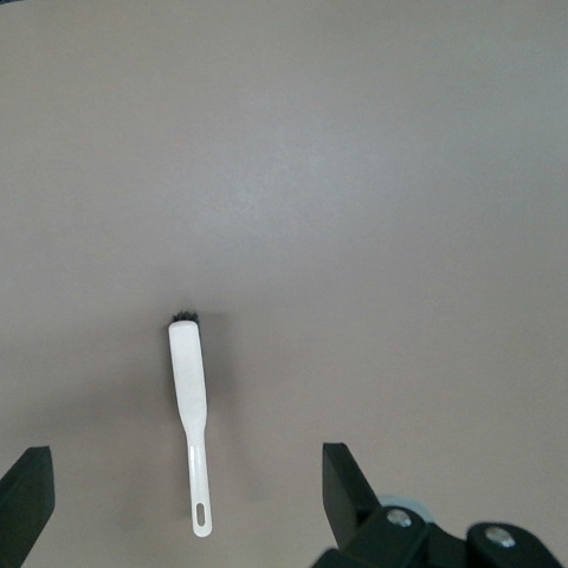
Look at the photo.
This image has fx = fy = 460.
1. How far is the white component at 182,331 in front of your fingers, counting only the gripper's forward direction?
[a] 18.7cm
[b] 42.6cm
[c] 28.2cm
b
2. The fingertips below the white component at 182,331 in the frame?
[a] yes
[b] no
a
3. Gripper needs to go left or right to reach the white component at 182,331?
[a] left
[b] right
a
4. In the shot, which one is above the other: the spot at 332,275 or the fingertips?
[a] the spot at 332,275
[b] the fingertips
a
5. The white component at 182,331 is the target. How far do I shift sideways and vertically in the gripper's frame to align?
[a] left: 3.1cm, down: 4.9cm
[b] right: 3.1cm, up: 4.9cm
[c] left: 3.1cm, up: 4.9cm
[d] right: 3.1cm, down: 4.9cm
a
